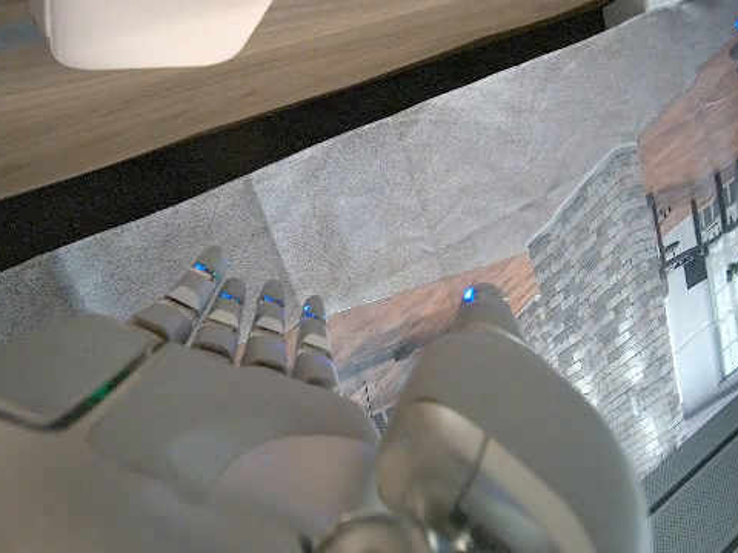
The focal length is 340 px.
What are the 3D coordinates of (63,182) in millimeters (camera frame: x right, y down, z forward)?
(-366, -105, 370)

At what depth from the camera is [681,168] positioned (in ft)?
2.43

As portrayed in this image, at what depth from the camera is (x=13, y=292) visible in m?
0.34

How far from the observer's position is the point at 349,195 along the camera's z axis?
0.47 m

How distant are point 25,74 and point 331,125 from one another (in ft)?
1.11

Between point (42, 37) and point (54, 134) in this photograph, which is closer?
point (42, 37)

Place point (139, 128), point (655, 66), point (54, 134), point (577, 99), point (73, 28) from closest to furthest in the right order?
point (73, 28) → point (54, 134) → point (139, 128) → point (577, 99) → point (655, 66)

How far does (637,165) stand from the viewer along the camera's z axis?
0.69 metres

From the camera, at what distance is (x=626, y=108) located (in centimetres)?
67.2

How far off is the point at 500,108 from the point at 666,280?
48.7 centimetres

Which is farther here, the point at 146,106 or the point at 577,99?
the point at 577,99

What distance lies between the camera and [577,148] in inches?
24.82

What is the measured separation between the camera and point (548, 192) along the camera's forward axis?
61.1 cm

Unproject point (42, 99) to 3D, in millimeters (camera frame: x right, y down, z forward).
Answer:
(-245, -123, 231)

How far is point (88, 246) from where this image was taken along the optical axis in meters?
0.35

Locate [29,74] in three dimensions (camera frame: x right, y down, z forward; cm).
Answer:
(-22.5, -12.4, 20.4)

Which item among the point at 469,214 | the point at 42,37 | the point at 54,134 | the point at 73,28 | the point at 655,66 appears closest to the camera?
the point at 73,28

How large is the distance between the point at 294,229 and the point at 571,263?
49.0cm

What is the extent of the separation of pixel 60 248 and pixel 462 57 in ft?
2.01

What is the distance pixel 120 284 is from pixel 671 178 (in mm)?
952

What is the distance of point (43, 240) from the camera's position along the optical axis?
1.196 ft

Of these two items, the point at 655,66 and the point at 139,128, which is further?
the point at 655,66

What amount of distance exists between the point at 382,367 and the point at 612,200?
512 millimetres
